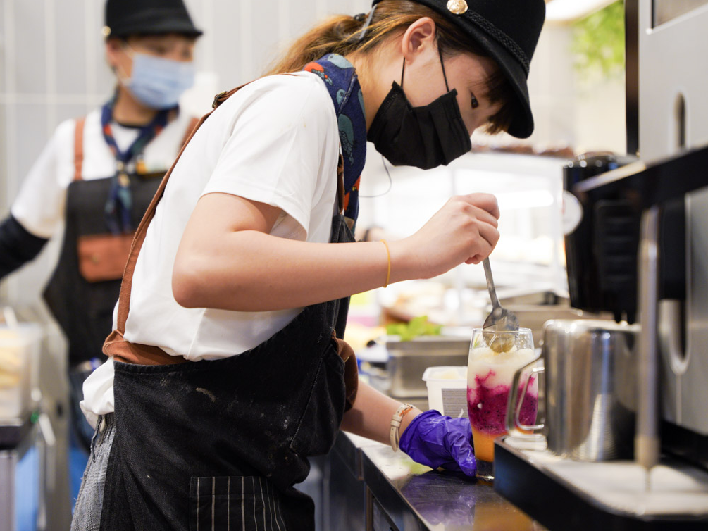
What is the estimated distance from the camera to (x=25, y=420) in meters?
2.62

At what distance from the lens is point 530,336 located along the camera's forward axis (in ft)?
3.90

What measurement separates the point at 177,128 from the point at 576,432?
7.88 feet

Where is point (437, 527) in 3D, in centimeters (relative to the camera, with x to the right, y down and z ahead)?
(10, 32, 97)

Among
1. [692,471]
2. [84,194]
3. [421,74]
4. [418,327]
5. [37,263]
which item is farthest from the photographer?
[37,263]

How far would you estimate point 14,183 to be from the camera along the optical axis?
13.0 feet

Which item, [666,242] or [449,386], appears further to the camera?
[449,386]

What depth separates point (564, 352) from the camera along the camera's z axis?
83 centimetres

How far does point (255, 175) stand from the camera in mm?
1010

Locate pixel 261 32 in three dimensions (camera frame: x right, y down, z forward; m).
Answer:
(-0.49, -1.23, 4.16)

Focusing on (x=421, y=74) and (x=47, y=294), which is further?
(x=47, y=294)

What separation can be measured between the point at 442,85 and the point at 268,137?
0.37 meters

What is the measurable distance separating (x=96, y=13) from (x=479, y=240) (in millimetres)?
3493

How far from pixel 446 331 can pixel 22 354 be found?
4.59 ft

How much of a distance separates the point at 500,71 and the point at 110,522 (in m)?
0.95

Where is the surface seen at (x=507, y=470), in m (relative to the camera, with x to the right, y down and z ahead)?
(0.18, 0.24, 0.90)

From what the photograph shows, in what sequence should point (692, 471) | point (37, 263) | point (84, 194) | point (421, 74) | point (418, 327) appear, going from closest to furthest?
point (692, 471)
point (421, 74)
point (418, 327)
point (84, 194)
point (37, 263)

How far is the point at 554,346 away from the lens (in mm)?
850

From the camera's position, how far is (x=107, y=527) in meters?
1.20

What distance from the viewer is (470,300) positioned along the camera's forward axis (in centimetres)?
310

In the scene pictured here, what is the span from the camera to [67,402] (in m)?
3.76

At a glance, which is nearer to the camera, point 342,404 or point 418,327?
point 342,404

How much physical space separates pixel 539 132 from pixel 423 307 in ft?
5.19
